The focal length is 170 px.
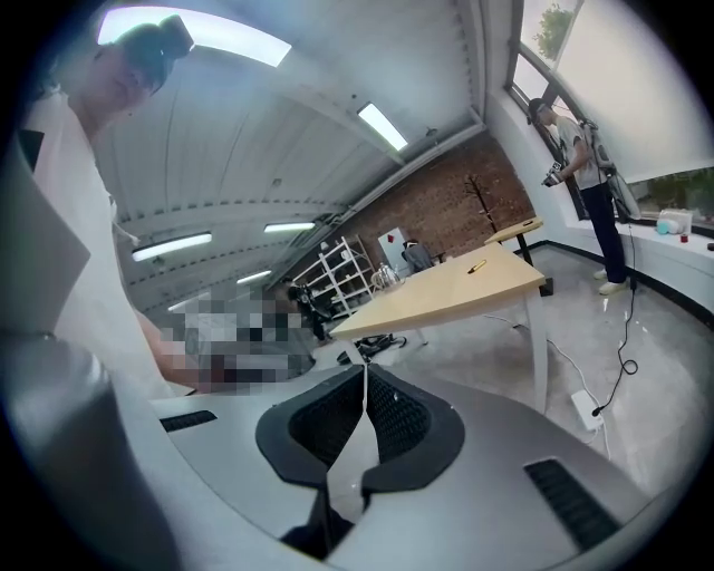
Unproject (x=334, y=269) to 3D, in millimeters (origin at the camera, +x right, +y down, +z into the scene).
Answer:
(-796, -386, 4244)

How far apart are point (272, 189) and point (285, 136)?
3.222 ft

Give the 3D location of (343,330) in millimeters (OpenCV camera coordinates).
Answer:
(-117, 243, 861)

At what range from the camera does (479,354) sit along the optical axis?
1110 mm

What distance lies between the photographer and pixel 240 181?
5.820ft

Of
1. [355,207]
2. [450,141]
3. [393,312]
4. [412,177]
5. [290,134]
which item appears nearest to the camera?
[393,312]

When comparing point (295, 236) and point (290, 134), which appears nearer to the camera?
point (290, 134)

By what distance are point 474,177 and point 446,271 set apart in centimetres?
296.3

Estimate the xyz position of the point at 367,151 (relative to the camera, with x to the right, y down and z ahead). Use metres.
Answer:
(0.037, -2.245, 2.401)

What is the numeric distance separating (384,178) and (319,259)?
2795 millimetres

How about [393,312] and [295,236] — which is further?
[295,236]

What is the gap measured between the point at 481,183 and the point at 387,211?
2.073 metres

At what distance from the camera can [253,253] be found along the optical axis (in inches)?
155.21

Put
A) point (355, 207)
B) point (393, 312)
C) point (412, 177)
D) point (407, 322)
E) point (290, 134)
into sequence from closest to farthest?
1. point (407, 322)
2. point (393, 312)
3. point (290, 134)
4. point (412, 177)
5. point (355, 207)

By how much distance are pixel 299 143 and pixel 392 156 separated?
66.16 inches

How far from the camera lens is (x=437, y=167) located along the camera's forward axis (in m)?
2.875

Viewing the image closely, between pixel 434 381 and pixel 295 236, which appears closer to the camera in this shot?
pixel 434 381

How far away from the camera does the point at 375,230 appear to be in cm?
404.9

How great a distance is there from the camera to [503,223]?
2.556 m

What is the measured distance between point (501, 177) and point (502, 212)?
663 mm

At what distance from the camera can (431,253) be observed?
3526 millimetres

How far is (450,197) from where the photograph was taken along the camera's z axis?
2962mm

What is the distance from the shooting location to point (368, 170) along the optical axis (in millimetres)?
2974
